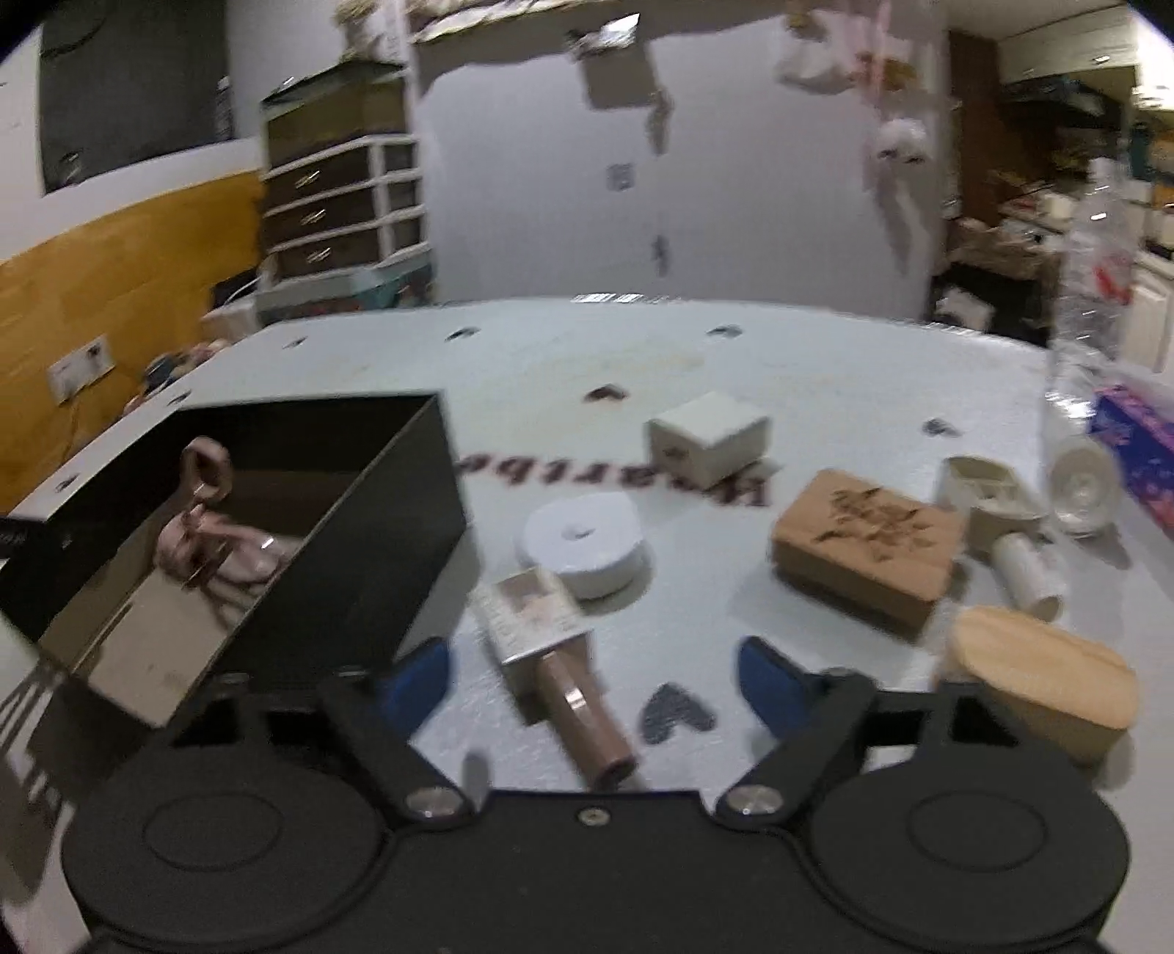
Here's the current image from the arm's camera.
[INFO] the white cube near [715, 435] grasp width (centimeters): 6.5
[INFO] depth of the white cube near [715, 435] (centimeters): 26.3
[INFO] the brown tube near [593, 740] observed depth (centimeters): 14.5
